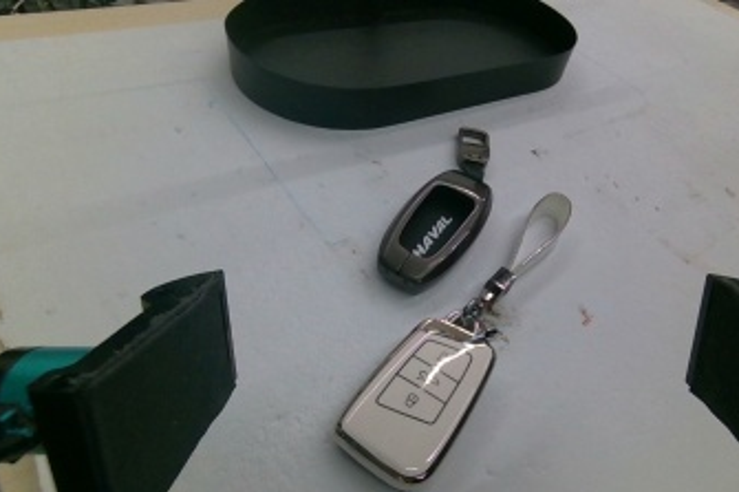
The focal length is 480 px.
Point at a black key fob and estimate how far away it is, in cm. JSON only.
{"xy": [433, 230], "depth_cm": 24.6}
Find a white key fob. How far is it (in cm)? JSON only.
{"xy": [404, 418], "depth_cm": 17.5}
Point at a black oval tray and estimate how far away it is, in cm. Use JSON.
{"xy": [356, 62], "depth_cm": 36.9}
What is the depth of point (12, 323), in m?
0.19
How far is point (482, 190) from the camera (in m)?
0.27
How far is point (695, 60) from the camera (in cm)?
49.8
